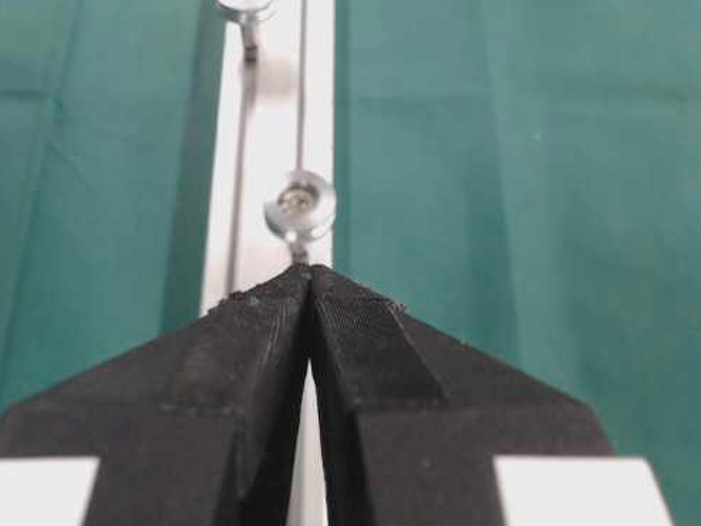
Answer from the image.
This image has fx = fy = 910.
[request] If I'm looking through this camera, how far away is the rail at [277, 131]?
a. 86.1 centimetres
b. 48.2 centimetres
[reply] b
[request] Estimate how far from the lens the spot at [266, 486] is.
a. 4.8 centimetres
b. 15.7 centimetres
c. 8.7 centimetres
d. 2.7 centimetres
[reply] c
[request] How far into the scene is the spot at [10, 266], counting from the camera?
a. 27.8 centimetres
b. 43.2 centimetres
[reply] b
[request] Is the spot at [678, 90] located more distant from the camera compared to the spot at [34, 258]?
a. Yes
b. No
[reply] a
[request] what is distance between the spot at [678, 90] and the rail at [277, 131]
a. 22.7 centimetres
b. 13.0 centimetres
[reply] a
[request] What distance is there between the spot at [266, 486] and the spot at [184, 147]?
a. 41.0 centimetres
b. 78.0 centimetres
c. 21.5 centimetres
[reply] a
